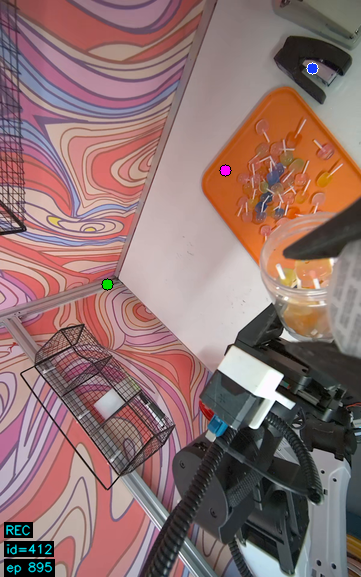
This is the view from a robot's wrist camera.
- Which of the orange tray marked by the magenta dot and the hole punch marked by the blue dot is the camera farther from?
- the orange tray
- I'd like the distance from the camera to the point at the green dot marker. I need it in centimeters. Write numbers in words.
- eighty-seven centimetres
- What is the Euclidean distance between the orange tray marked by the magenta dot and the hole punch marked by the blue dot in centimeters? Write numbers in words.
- nineteen centimetres
